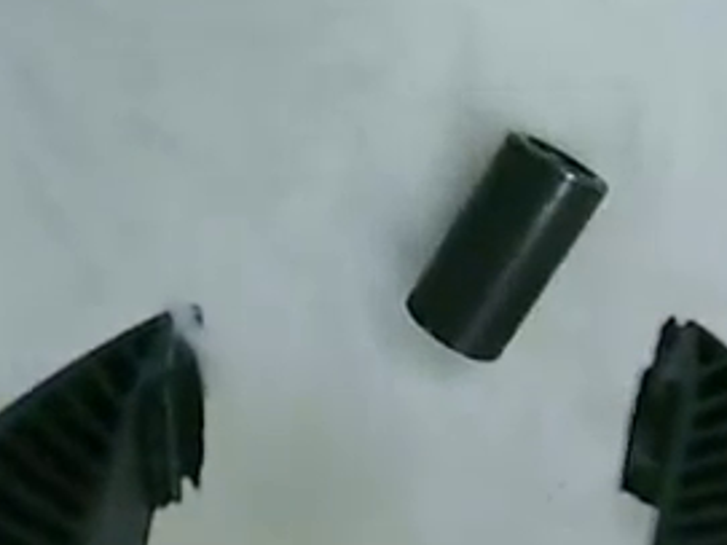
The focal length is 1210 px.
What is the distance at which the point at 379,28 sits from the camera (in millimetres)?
196

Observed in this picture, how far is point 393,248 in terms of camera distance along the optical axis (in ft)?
0.667

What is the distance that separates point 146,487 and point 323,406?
0.308ft

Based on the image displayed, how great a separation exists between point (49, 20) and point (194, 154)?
0.121 ft

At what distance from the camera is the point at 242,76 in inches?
8.06

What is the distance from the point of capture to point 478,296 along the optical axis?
18.6cm

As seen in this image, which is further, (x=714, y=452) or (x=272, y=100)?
(x=272, y=100)

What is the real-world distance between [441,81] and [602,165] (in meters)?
0.028

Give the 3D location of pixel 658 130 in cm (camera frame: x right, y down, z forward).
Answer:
(4.5, -2.2, 18.7)

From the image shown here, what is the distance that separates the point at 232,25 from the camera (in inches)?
8.02

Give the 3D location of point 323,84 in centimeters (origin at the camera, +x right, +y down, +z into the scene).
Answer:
(-0.7, -3.1, 20.1)

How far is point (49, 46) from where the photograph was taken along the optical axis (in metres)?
0.214

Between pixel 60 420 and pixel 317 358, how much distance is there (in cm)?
10.0

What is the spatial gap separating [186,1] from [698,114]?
0.086m

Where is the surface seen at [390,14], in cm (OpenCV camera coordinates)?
(0.4, -4.2, 19.5)

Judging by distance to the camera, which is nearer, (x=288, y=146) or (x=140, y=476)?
(x=140, y=476)

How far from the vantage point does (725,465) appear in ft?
0.349

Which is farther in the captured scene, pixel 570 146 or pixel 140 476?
pixel 570 146

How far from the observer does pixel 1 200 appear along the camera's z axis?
223mm

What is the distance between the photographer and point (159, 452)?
0.398ft

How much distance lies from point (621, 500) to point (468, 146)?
6.1 centimetres
